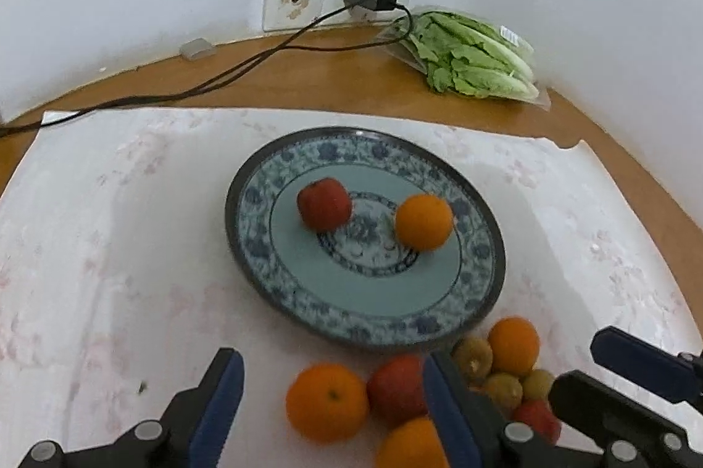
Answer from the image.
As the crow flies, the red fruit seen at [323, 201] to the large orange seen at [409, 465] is 14.2 cm.
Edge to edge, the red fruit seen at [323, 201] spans 3.0 cm.
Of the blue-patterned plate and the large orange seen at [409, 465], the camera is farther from the blue-patterned plate.
